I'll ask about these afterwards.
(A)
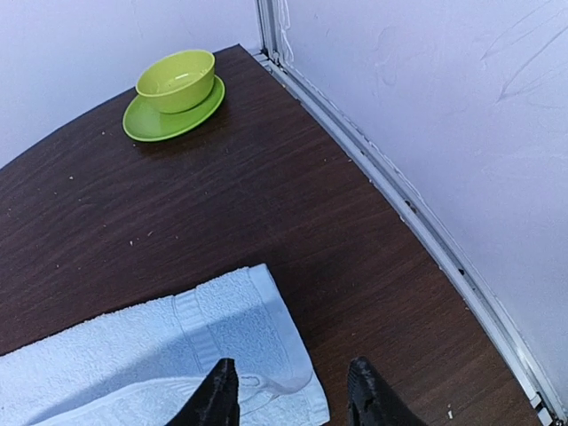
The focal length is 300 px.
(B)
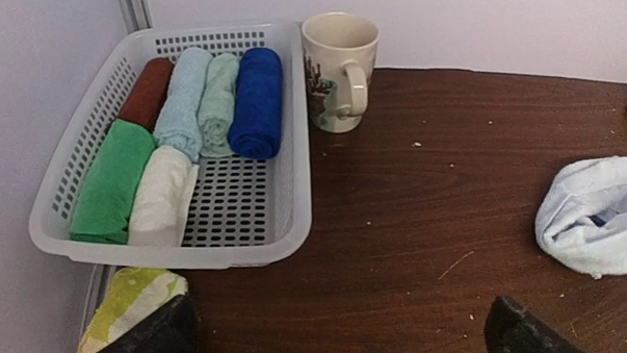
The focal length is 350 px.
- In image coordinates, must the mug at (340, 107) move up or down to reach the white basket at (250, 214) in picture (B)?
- Down.
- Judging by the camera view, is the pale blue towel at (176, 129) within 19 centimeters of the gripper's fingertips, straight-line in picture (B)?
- No.
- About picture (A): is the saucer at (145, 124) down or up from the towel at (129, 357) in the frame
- Up.
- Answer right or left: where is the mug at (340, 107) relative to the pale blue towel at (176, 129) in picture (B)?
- Right.
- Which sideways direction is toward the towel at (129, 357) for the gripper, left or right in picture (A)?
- Left.
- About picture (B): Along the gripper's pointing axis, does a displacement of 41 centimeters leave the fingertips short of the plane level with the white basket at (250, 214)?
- No.
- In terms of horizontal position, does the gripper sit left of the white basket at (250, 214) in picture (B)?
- No.
